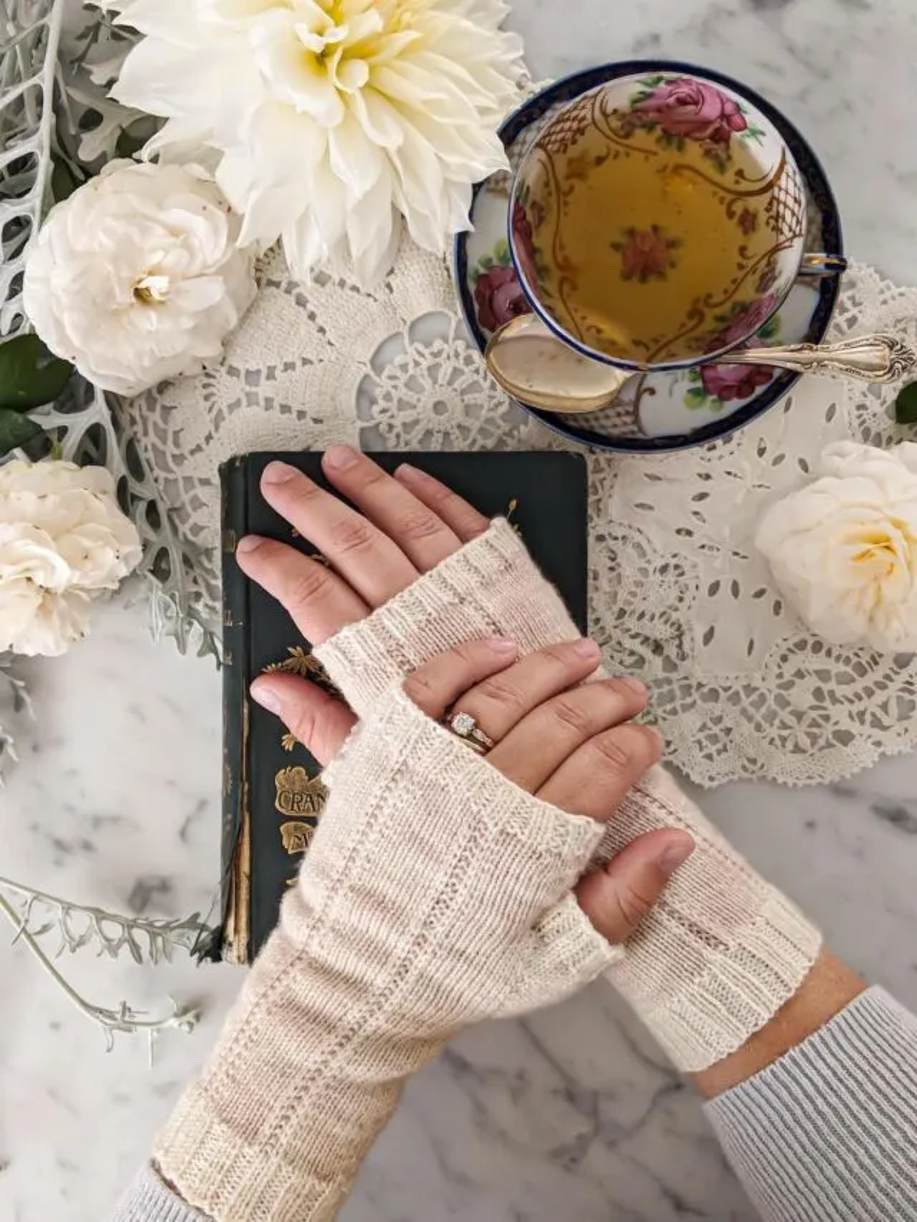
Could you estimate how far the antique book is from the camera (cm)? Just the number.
56.4

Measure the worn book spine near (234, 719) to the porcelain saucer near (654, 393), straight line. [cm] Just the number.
18.5

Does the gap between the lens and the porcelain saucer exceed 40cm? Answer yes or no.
yes

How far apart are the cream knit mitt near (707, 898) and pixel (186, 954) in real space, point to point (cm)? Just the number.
19.9

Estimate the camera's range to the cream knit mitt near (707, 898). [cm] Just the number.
53.6

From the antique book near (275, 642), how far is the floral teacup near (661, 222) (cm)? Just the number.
19.3

